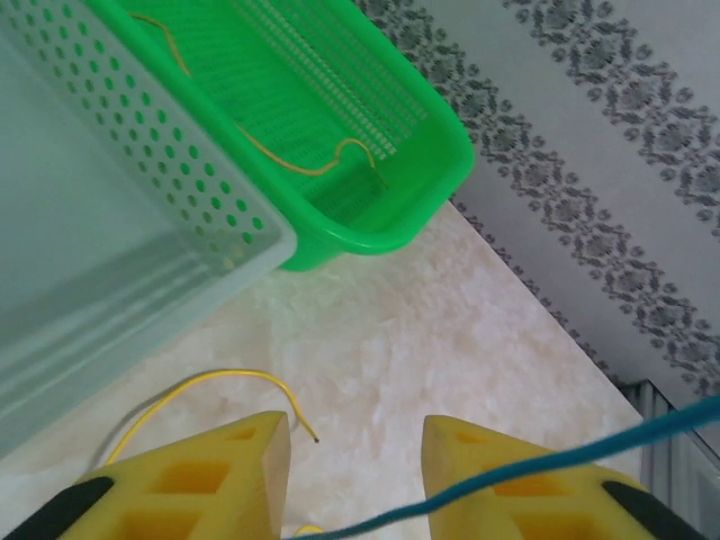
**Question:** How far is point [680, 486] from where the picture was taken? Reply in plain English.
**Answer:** Around 50.0 cm.

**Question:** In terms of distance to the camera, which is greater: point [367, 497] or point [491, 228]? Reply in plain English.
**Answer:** Point [491, 228] is the more distant one.

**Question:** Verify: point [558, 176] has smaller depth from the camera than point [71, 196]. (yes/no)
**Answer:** No.

